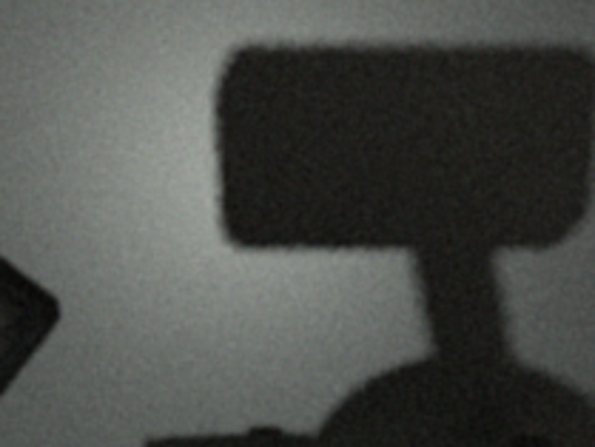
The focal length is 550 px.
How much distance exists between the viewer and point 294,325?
0.116m

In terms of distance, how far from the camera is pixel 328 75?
112 mm

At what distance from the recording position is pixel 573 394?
0.116 m

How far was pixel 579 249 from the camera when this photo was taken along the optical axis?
11.3cm

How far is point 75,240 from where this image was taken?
116mm

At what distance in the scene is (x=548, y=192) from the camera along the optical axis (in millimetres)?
112
